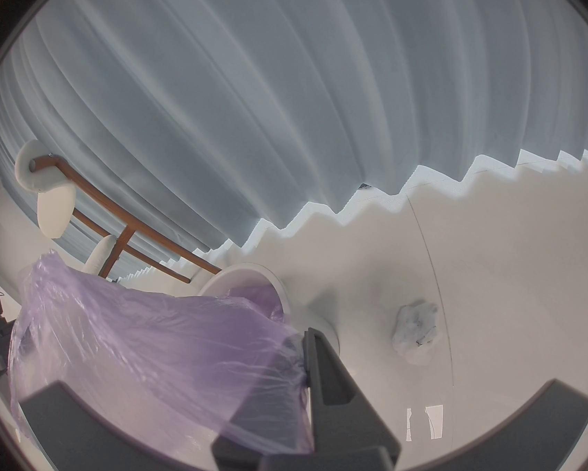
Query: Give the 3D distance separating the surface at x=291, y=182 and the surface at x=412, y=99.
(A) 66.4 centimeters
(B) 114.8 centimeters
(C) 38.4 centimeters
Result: (C) 38.4 centimeters
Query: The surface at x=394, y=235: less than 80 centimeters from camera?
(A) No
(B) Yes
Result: (B) Yes
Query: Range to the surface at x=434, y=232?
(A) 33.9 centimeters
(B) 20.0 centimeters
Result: (A) 33.9 centimeters
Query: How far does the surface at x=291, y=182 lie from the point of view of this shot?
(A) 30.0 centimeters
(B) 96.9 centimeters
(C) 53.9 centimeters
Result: (C) 53.9 centimeters
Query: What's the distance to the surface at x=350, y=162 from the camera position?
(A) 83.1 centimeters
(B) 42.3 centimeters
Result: (B) 42.3 centimeters
